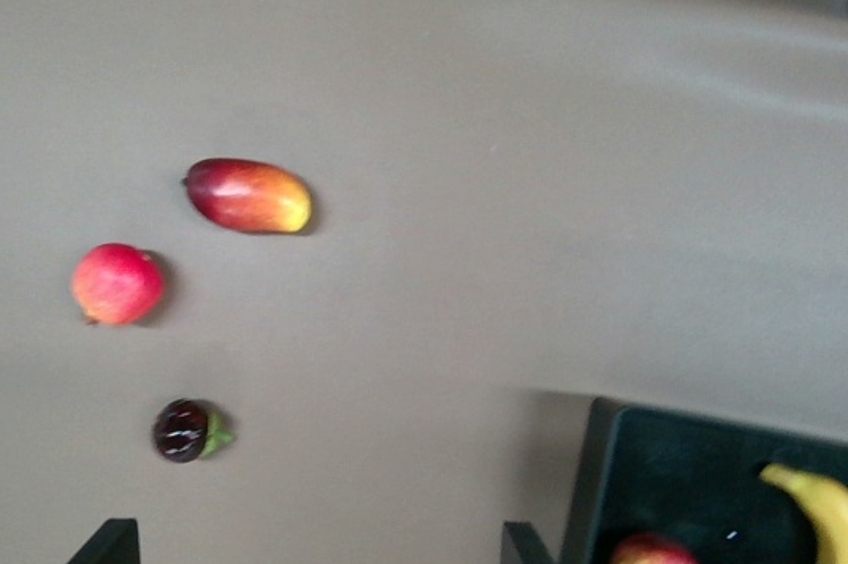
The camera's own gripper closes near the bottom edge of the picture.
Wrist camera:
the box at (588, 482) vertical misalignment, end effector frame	11.1 centimeters down
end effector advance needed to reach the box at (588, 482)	36.4 centimeters
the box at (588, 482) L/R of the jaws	right
